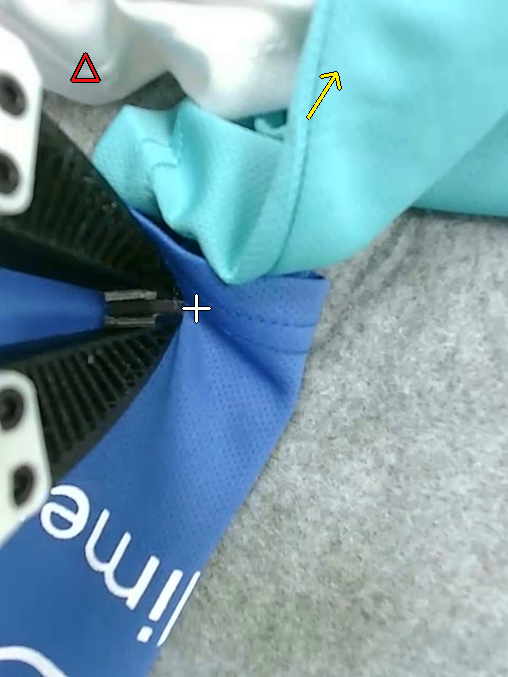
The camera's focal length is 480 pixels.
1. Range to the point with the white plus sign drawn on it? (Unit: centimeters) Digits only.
11.7
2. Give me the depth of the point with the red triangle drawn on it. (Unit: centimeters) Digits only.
10.8
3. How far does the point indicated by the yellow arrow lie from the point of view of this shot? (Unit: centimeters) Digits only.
7.7
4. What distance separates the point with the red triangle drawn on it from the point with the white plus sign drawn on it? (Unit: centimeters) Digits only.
5.9
